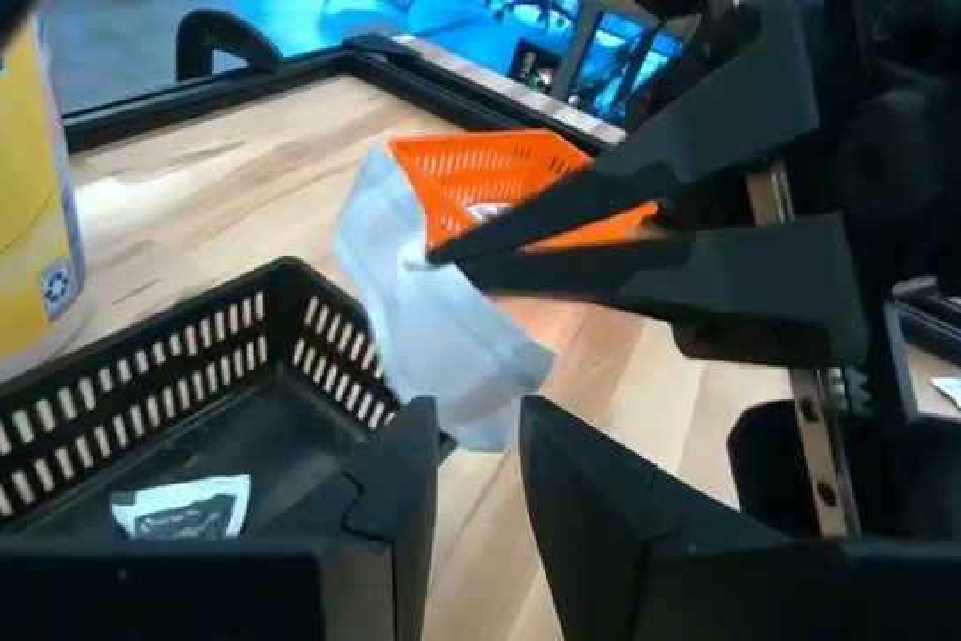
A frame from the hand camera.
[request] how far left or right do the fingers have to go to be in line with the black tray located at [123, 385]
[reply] Approximately 0.123 meters left.
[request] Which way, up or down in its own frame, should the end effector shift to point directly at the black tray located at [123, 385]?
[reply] The gripper should go down.
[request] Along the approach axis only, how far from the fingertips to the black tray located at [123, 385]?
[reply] Roughly 0.094 meters ahead of the tips.
